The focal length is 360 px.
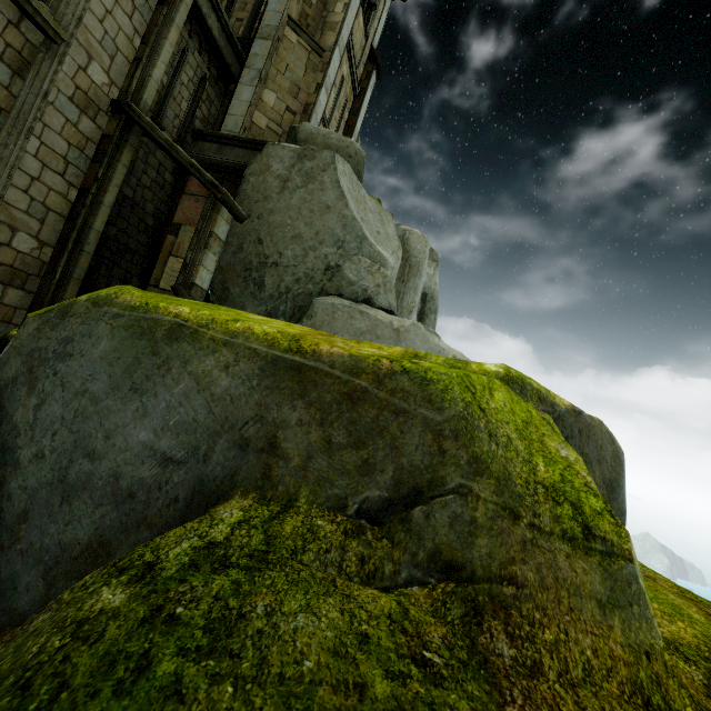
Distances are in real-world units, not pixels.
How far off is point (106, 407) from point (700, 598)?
4.15 m

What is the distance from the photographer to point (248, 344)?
1975mm

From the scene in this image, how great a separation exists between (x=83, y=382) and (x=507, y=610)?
8.10 ft

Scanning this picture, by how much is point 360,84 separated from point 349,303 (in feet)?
48.4

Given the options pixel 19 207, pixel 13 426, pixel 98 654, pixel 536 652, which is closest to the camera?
pixel 98 654

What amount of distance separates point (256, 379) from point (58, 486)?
4.33ft

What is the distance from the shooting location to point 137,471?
6.19 feet

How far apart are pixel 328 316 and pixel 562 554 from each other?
6729mm

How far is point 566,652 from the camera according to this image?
1.08 metres

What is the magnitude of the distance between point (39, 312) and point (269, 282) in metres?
6.38

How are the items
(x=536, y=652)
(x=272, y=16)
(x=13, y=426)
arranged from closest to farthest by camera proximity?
1. (x=536, y=652)
2. (x=13, y=426)
3. (x=272, y=16)

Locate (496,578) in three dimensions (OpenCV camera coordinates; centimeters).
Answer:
(48, 77, 122)

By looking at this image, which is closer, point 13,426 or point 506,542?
point 506,542

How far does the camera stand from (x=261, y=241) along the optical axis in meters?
9.13

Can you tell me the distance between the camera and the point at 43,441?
6.97ft

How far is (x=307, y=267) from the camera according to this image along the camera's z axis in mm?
8797

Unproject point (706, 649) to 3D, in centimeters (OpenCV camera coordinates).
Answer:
(144, 121, 146)

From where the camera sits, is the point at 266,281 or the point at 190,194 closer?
the point at 190,194

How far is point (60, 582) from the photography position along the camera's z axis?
1.85m

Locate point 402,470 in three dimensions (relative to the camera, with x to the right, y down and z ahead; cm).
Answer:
(20, 48, 148)

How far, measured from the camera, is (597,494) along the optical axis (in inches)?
63.4

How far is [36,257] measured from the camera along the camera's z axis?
291 inches

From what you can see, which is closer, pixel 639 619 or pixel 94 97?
pixel 639 619
